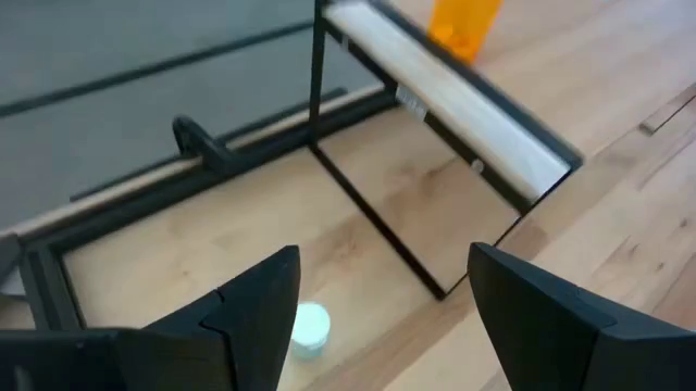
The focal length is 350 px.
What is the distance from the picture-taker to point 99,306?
0.857 ft

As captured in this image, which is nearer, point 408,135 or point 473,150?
point 473,150

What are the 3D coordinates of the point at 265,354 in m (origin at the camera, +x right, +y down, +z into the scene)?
(-0.019, 0.034, 0.076)

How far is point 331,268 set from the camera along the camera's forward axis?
303 millimetres

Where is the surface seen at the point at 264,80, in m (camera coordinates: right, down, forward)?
(-0.417, -0.568, 1.690)

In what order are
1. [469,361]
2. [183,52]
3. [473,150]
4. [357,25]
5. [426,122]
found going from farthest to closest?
[183,52], [469,361], [357,25], [426,122], [473,150]

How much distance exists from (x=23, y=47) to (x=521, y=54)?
2202 mm

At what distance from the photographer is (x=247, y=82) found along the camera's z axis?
1.67 m

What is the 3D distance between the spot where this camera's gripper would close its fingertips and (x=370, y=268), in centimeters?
20.2

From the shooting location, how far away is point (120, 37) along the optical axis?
173.6 cm

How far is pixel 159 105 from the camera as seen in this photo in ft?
4.95

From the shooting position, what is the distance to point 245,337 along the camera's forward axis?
2.59 inches

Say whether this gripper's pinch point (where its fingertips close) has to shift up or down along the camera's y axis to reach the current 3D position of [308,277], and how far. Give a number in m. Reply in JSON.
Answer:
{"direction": "down", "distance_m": 0.047}

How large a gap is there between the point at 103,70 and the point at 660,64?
1.96 meters

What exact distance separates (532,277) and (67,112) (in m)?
1.84

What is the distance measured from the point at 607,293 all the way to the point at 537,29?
0.24 m

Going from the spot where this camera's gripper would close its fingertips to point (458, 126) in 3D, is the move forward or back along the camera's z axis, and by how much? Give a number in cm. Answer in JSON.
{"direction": "forward", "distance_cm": 9.3}

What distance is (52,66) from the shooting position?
1559 mm

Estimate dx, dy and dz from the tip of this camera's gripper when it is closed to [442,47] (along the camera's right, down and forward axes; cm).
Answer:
(3.9, -10.2, 8.1)

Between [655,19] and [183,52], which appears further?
[183,52]

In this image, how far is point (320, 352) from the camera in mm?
257

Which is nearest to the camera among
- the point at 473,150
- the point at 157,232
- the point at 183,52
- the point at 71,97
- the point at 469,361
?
the point at 473,150

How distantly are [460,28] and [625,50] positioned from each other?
0.549 feet

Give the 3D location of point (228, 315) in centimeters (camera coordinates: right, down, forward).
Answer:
(-2.2, 2.1, 6.3)

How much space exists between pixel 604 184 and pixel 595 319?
1.399ft

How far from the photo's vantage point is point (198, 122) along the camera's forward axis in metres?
1.49

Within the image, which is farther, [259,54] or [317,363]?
[259,54]
